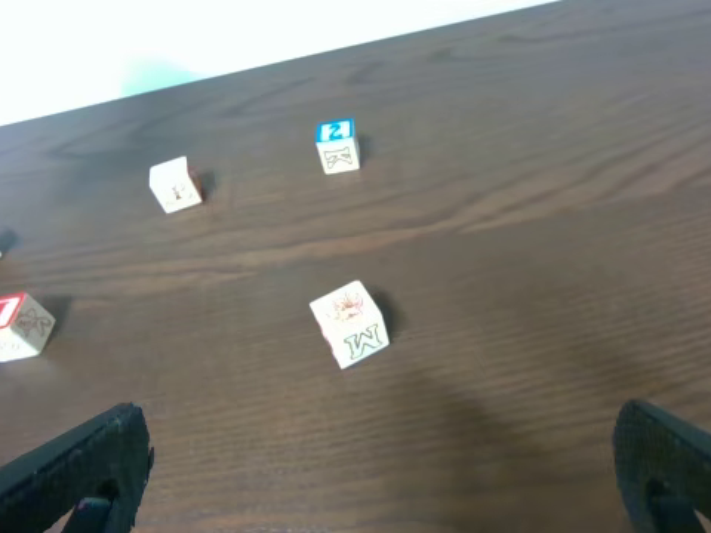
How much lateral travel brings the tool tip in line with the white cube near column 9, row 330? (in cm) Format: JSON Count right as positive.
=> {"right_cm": -22.4}
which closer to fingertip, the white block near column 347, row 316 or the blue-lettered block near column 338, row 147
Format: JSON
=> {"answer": "white block"}
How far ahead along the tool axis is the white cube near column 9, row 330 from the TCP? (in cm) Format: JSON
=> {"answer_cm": 17.4}
